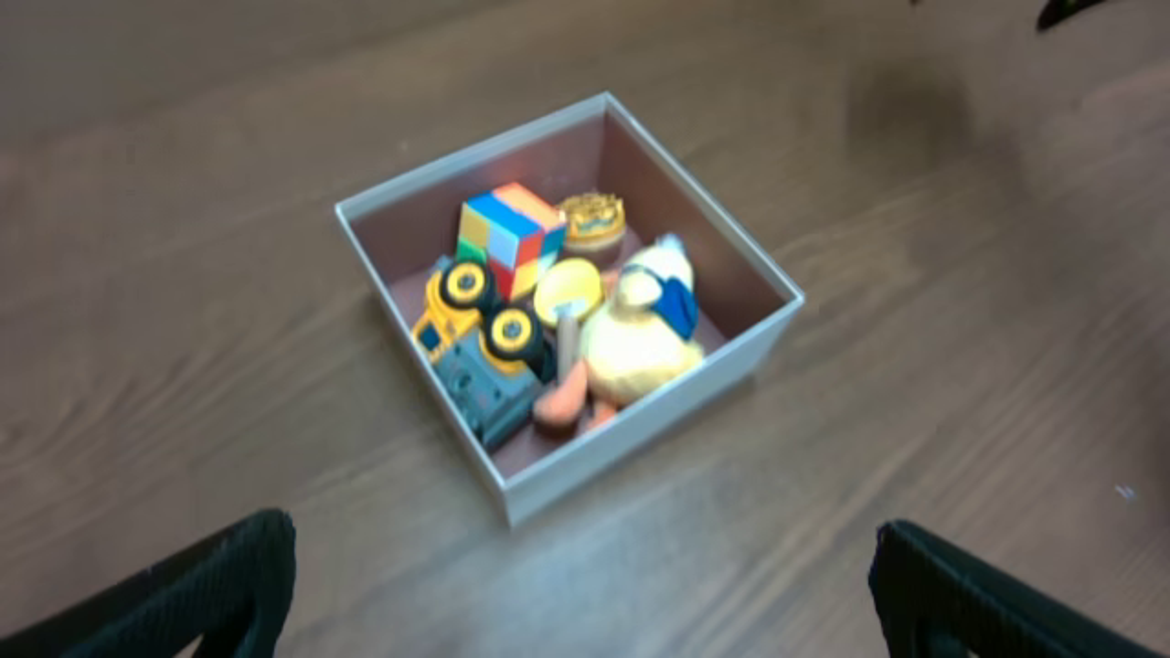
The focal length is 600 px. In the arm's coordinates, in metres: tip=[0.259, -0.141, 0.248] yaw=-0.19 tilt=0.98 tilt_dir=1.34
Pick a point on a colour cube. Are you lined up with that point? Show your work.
Colour cube: pixel (514, 227)
Going straight down, the gripper lands at: (552, 633)
Offset right in the image ≈ -0.033 m
Offset up in the image ≈ 0.222 m
Image right, in the arm's axes = (cos(yaw), sin(yaw)) = (cos(-0.19), sin(-0.19)) = (0.982, -0.189)
Image up, in the arm's axes = (-sin(yaw), cos(yaw)) = (0.189, 0.982)
Move = offset right × image right + offset up × image up = -0.033 × (0.982, -0.189) + 0.222 × (0.189, 0.982) = (0.010, 0.224) m
Goal = tip + move = (0.259, -0.141) + (0.010, 0.224) = (0.269, 0.083) m
Length of the move = √(0.010² + 0.224²) = 0.224 m
Lined up (within 0.02 m)? 0.224 ≥ 0.02, so no
